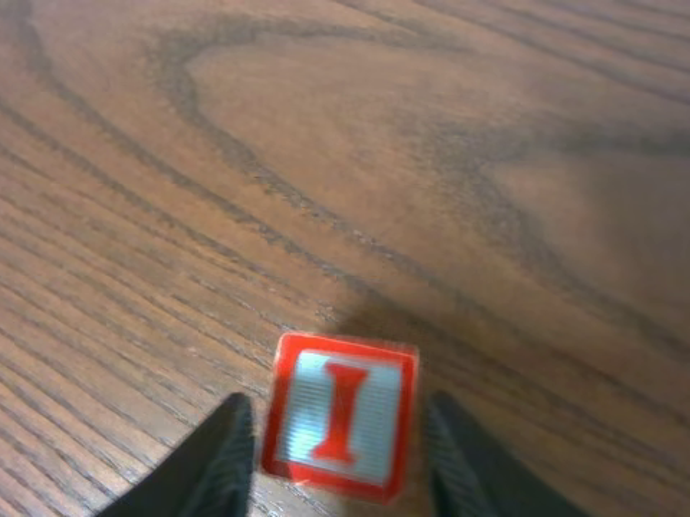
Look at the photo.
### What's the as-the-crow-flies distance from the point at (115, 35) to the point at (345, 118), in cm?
Approximately 9.7 cm.

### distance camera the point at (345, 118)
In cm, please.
The camera is 14.7 cm from the point at (345, 118).

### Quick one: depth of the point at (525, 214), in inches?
5.2 in, roughly.

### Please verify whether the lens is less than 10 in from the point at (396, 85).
yes

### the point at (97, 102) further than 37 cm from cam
no

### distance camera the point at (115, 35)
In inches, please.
About 6.7 in from the camera.

